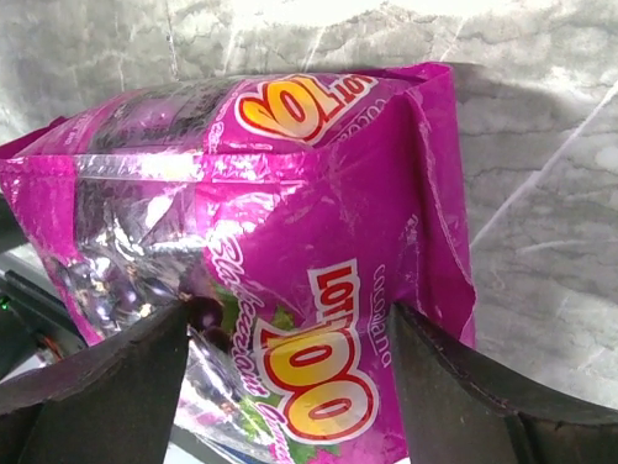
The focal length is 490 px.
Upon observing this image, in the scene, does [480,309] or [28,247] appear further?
[28,247]

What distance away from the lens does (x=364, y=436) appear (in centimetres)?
14.5

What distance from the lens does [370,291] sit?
0.127 metres

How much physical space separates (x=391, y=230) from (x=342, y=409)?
0.180 feet

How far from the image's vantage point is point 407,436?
120 mm

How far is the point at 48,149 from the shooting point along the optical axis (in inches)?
5.96

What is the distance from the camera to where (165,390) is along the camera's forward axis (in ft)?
0.410

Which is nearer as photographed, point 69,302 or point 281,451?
point 281,451

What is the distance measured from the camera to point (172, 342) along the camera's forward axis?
0.130 m

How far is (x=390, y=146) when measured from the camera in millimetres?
120

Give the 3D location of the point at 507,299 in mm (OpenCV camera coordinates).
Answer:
(68, 23, 164)

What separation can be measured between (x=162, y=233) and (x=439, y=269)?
3.02 inches

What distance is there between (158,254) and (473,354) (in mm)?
83

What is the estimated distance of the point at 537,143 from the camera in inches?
5.23

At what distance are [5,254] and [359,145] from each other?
415 millimetres

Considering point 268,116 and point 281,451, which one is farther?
point 281,451

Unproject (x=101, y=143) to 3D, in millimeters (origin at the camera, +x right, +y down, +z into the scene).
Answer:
(-60, -25, 140)

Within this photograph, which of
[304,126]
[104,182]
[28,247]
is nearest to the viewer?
[304,126]

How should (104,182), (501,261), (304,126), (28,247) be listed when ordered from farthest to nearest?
(28,247) → (501,261) → (104,182) → (304,126)

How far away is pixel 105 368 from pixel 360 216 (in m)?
0.065

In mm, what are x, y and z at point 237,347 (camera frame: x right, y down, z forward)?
(-20, 32, 131)

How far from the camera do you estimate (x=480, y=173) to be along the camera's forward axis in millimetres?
146
